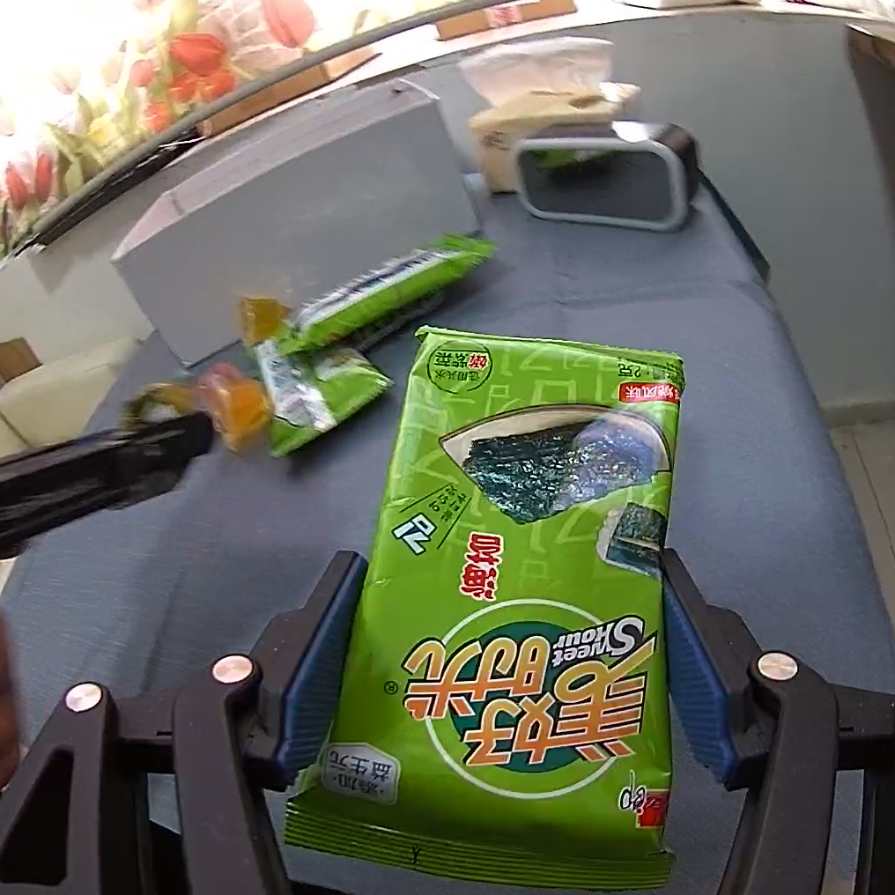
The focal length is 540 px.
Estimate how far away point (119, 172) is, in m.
0.579
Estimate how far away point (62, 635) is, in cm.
24.4
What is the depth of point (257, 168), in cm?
50.3
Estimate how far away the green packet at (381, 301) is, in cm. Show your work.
Actual span ~ 15.2 cm
Opposite edges: (285, 351), (493, 243)
Span in pixels = sqrt((493 - 285)**2 + (351 - 243)**2) = 234 px
Distance from the camera = focal length * actual span / span in pixels = 540 * 15.2 / 234 = 35.1 cm
